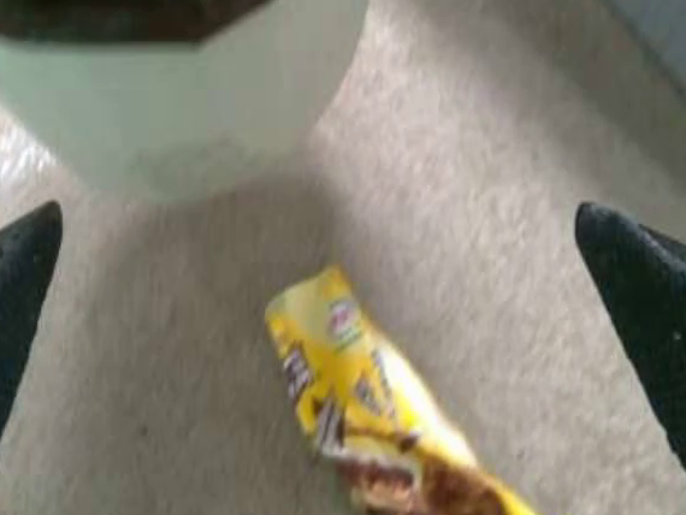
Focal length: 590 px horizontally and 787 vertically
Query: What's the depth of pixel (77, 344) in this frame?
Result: 13.1 inches
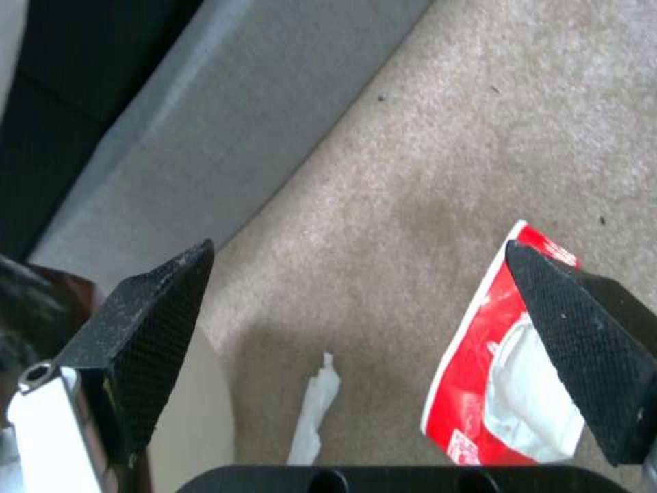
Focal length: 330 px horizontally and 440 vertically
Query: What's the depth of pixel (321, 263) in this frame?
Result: 16.4 inches
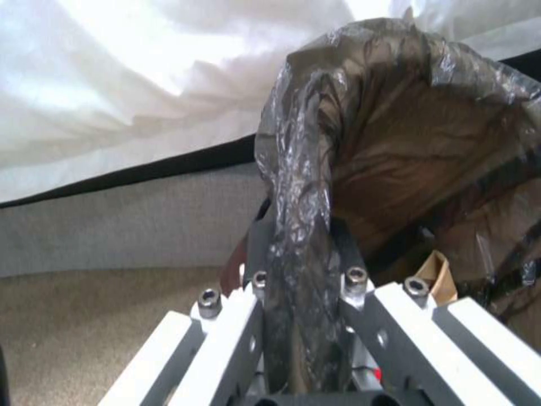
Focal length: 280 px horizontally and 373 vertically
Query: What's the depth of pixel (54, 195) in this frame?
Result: 13.7 inches
